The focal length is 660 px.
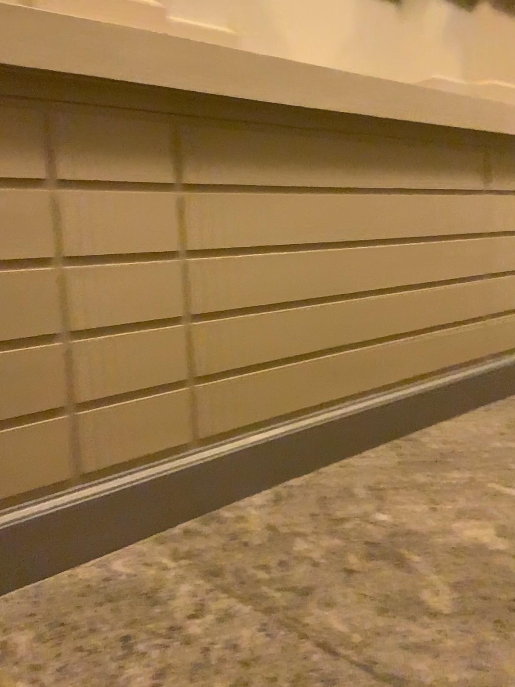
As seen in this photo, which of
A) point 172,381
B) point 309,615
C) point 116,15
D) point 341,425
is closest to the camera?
point 309,615

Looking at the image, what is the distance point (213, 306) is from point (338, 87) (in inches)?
56.8

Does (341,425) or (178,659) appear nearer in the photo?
(178,659)

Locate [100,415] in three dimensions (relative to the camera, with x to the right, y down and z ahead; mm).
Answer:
(-672, 309, 2860)

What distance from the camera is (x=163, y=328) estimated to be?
9.98 ft

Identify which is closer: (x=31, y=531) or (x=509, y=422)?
(x=31, y=531)

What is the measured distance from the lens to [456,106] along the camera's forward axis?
437cm

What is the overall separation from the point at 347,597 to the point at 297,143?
7.50 ft

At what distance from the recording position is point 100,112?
271 centimetres

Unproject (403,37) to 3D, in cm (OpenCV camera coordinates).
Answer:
(101, -211, 450)

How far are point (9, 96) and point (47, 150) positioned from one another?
0.23m

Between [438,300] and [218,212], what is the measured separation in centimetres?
208

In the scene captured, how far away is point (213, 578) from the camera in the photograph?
2.56m

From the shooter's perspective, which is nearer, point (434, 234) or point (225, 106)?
point (225, 106)

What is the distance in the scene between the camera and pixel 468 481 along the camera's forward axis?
3.39 metres

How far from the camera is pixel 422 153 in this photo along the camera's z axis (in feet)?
14.4

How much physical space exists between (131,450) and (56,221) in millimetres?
1053

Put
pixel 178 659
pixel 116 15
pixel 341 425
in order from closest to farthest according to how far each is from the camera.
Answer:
pixel 178 659
pixel 116 15
pixel 341 425

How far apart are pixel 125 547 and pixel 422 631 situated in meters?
1.30

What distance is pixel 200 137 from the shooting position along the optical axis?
308 centimetres

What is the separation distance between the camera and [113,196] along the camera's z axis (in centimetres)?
280

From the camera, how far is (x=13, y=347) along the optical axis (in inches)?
101

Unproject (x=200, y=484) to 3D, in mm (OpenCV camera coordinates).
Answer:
(-273, 674, 3213)
